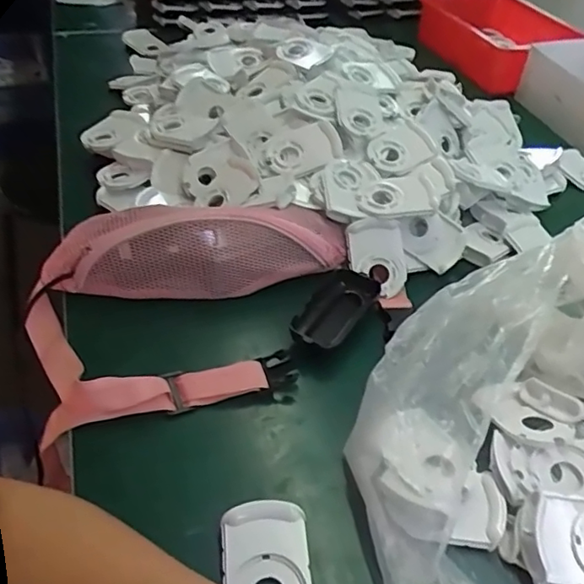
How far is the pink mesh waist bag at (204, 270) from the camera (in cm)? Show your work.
Endpoints: (44, 375), (339, 225)
Physical size: about 31.2 cm
Apparent size = sqrt((339 - 44)^2 + (375 - 225)^2) = 331 px
Focal length: about 570 px
Distance from the camera = focal length * physical size / apparent size = 570 * 31.2 / 331 = 53.7 cm
